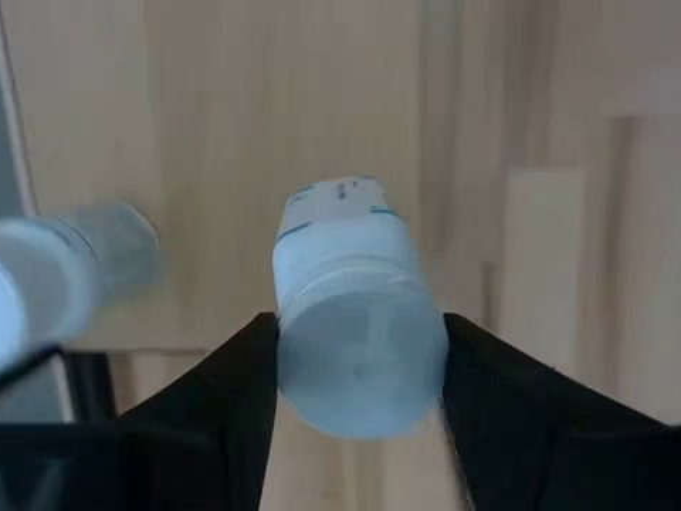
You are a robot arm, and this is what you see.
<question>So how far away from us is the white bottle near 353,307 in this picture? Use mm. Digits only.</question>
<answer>94</answer>
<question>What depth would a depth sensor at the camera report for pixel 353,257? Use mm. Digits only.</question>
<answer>103</answer>
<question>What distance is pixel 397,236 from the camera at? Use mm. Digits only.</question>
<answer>113</answer>
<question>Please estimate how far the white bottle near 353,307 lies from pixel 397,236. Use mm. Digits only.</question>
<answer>27</answer>
